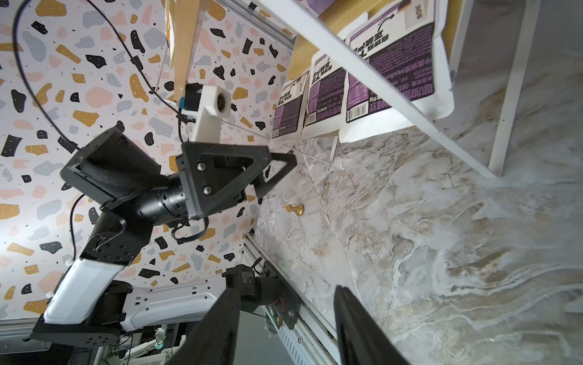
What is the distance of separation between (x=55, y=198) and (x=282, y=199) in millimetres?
631

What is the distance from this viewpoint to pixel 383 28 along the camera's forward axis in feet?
0.635

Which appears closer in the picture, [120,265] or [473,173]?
[473,173]

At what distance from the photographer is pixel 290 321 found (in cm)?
47.1

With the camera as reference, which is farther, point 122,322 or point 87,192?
point 122,322

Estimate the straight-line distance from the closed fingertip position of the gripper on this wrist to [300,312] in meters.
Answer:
0.437

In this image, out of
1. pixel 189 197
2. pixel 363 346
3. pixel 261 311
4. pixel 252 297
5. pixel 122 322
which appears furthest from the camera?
pixel 261 311

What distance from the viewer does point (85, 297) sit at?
0.999ft

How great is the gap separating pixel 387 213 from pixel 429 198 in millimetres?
66

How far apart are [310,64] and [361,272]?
0.335 m

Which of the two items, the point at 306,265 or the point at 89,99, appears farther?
the point at 89,99

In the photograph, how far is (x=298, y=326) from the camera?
0.457 m

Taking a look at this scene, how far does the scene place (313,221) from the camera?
1.618 feet

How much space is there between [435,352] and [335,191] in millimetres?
276

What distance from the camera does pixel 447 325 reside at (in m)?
0.244

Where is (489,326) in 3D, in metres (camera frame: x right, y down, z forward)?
(0.213, 0.143, 0.215)

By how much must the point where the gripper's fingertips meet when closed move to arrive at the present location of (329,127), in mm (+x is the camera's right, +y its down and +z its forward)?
(48, -109, 144)

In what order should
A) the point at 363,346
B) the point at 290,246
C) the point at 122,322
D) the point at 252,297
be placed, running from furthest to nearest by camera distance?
1. the point at 290,246
2. the point at 252,297
3. the point at 122,322
4. the point at 363,346

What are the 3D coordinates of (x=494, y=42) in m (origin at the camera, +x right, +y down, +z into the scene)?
(0.268, -0.167, 0.264)

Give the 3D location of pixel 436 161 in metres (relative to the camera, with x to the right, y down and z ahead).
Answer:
(0.211, -0.026, 0.290)

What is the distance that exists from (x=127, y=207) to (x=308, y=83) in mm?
283

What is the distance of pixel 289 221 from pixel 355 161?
256 millimetres

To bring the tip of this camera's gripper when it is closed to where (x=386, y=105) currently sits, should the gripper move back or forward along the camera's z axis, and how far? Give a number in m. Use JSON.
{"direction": "forward", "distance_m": 0.082}

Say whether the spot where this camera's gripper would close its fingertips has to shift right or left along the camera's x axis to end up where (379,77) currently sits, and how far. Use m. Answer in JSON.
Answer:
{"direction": "right", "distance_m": 0.050}

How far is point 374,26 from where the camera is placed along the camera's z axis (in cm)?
20.4

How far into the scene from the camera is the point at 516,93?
0.771 feet

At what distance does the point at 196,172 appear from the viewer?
0.567 feet
